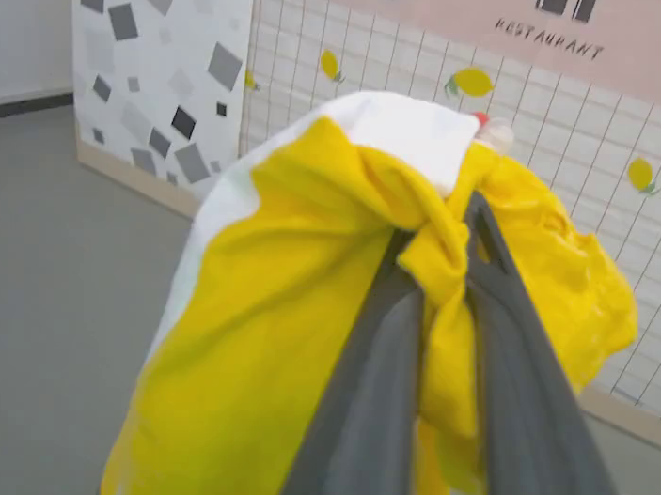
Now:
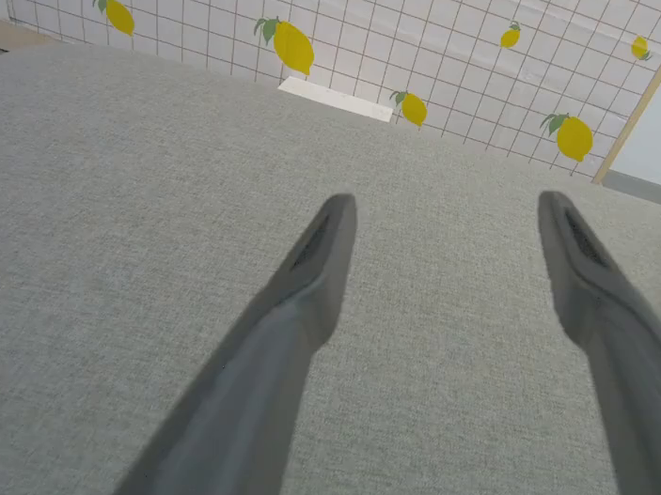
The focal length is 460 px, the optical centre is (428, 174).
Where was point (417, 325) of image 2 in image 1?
out of view
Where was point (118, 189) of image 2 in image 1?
out of view
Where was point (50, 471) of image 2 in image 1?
out of view
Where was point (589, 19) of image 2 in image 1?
out of view
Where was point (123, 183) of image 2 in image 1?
out of view
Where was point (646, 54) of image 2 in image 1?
out of view
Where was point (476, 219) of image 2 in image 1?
out of view
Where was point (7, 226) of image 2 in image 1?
out of view
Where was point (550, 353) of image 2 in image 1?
out of view
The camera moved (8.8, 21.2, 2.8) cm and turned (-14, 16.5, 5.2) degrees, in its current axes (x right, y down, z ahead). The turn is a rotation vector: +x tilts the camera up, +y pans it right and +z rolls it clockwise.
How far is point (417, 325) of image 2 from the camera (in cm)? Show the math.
Same point in image 1: out of view, so can't triangulate
Depth ≈ 22.8 cm
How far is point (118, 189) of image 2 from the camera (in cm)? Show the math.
Same point in image 1: out of view, so can't triangulate
Depth ≈ 24.8 cm
